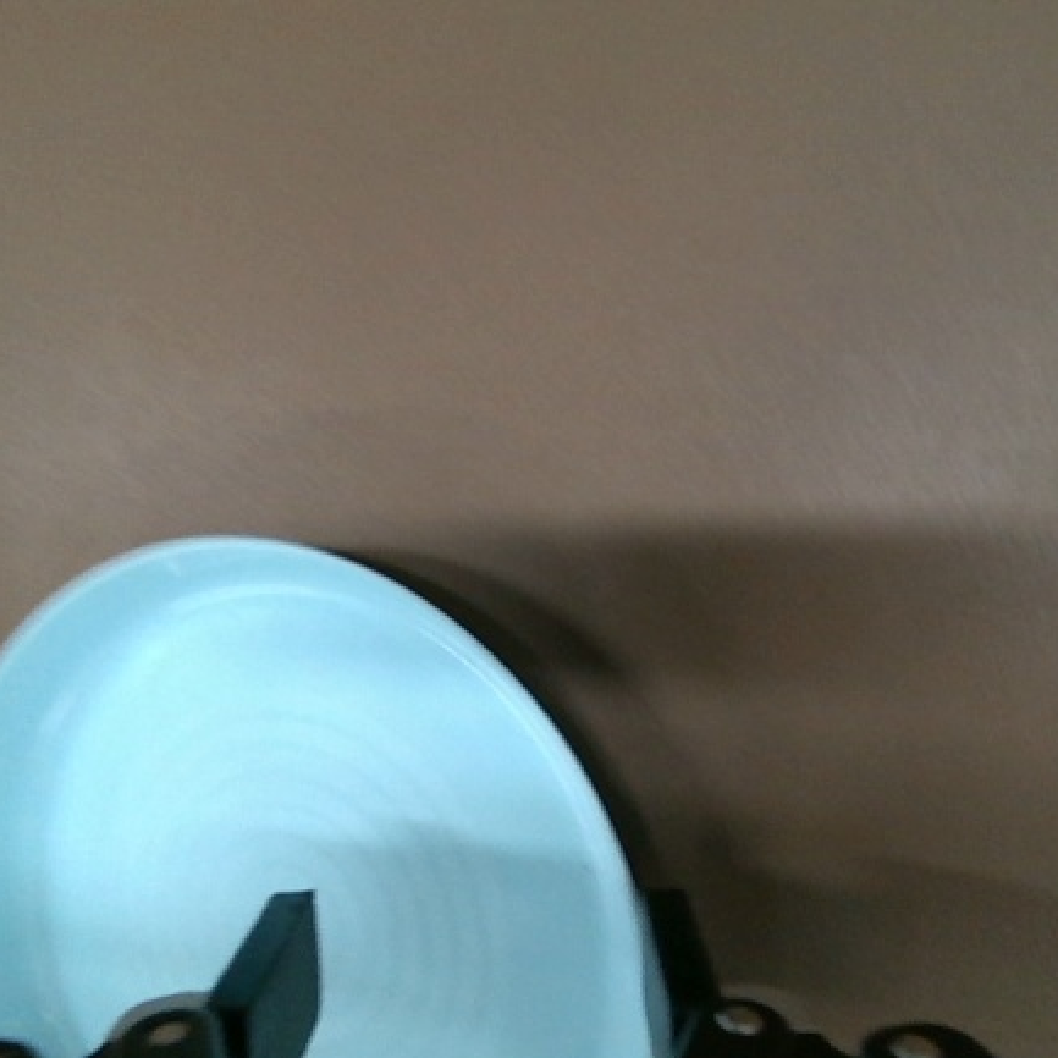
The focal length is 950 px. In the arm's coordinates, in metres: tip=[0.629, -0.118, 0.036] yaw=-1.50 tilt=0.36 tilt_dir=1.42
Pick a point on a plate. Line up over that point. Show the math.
Plate: pixel (230, 722)
Where the gripper would land: (546, 867)
Offset right in the picture ≈ -0.080 m
Offset up in the picture ≈ 0.027 m
Picture right, in the arm's axes = (cos(yaw), sin(yaw)) = (cos(-1.50), sin(-1.50)) = (0.071, -0.997)
Picture up, in the arm's axes = (-sin(yaw), cos(yaw)) = (0.997, 0.071)
Move = offset right × picture right + offset up × picture up = -0.080 × (0.071, -0.997) + 0.027 × (0.997, 0.071) = (0.021, 0.082) m
Goal = tip + move = (0.629, -0.118) + (0.021, 0.082) = (0.650, -0.036) m
Distance to move = √(0.021² + 0.082²) = 0.085 m
Lined up to begin with (within 0.02 m)? 0.085 ≥ 0.02, so no
